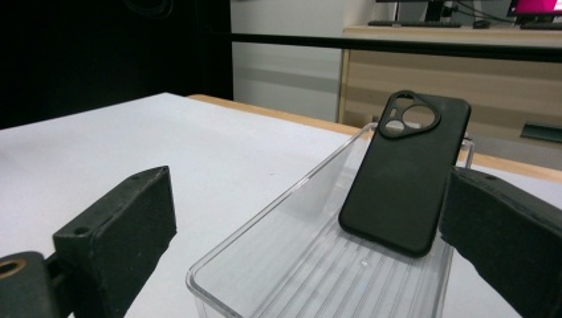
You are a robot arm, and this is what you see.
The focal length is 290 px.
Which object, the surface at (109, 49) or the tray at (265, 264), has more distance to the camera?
the surface at (109, 49)
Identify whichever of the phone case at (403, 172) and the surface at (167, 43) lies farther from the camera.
the surface at (167, 43)
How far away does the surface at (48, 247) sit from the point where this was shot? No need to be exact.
24 cm
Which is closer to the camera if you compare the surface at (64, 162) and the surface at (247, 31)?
the surface at (64, 162)
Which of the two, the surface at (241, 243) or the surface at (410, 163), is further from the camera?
the surface at (410, 163)
